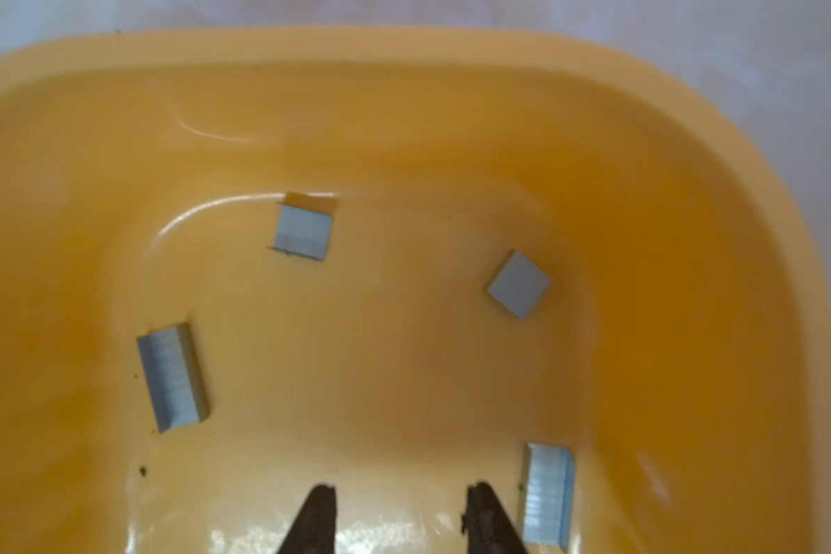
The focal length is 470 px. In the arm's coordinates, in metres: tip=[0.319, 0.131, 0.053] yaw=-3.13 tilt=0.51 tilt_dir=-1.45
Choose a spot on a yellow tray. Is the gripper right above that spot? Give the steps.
Yellow tray: at (59, 214)
Spot straight below the gripper: (401, 434)
Offset right in the picture: about -0.077 m
Offset up in the picture: about 0.057 m
Picture right, in the arm's axes = (cos(yaw), sin(yaw)) = (cos(-3.13), sin(-3.13)) = (-1.000, -0.012)
Picture up, in the arm's axes = (-sin(yaw), cos(yaw)) = (0.012, -1.000)
Move = offset right * picture right + offset up * picture up = -0.077 * (-1.000, -0.012) + 0.057 * (0.012, -1.000) = (0.078, -0.056) m
Goal = tip + move = (0.319, 0.131) + (0.078, -0.056) = (0.397, 0.075) m
Length of the move = sqrt(0.078^2 + (-0.056)^2) = 0.096 m
Lined up (within 0.02 m)? 0.096 >= 0.02, so no
